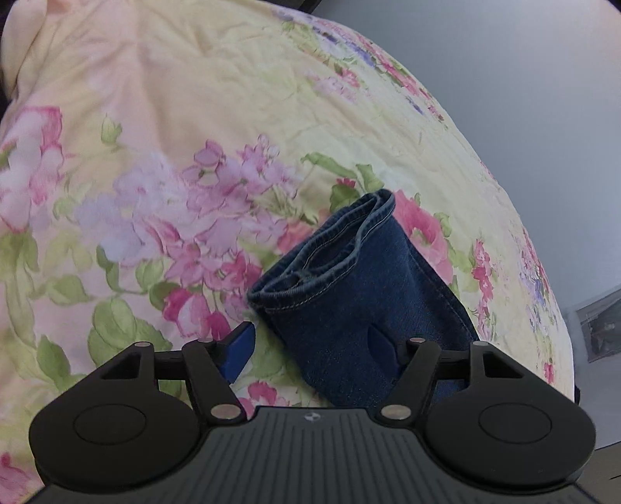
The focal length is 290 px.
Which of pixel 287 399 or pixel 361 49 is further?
pixel 361 49

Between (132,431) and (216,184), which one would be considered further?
(216,184)

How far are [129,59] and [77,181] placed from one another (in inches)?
5.49

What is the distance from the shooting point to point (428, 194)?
0.401m

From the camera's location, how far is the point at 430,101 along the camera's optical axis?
77.7cm

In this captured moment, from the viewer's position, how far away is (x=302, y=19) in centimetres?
43.2

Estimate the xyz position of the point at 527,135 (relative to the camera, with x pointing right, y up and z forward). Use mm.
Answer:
(1460, 843, 1426)

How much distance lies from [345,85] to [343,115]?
3.65 inches

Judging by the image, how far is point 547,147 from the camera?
1374 millimetres

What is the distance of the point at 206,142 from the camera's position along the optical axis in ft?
0.666

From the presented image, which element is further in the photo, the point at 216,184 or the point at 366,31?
the point at 366,31

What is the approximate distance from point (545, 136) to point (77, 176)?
225.4cm

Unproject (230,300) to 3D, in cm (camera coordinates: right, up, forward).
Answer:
(-4.9, -2.5, 17.0)

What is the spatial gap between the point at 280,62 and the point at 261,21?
12.1 centimetres

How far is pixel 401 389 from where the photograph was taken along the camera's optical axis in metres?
0.070

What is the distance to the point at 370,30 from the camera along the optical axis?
1.567m

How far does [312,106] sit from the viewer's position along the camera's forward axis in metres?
0.317

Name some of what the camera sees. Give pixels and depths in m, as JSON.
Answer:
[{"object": "floral bedspread", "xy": [174, 116], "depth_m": 0.192}]
